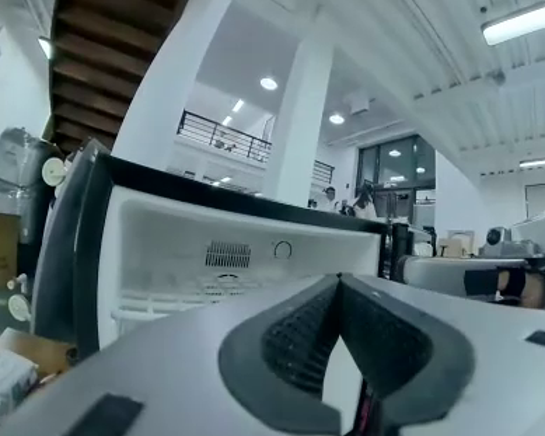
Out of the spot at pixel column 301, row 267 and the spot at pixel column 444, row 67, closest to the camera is the spot at pixel column 301, row 267.
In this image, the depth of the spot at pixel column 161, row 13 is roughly 131.9 cm.
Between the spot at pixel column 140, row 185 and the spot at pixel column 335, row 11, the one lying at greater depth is the spot at pixel column 335, row 11.
